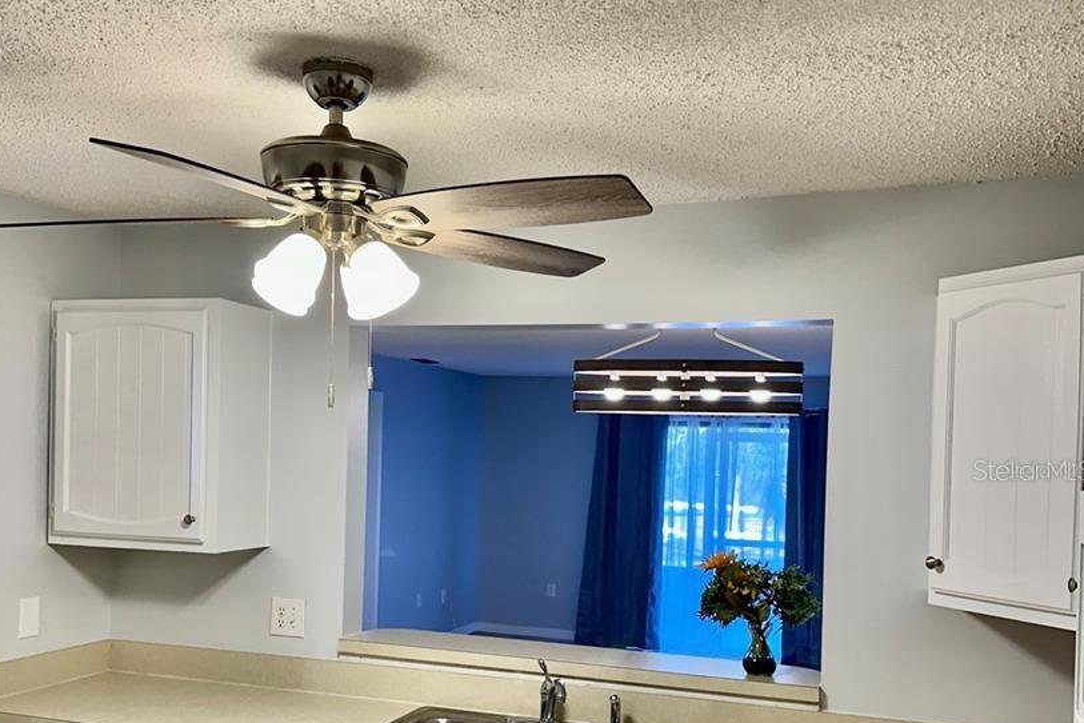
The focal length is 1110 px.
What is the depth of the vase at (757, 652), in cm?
308.2
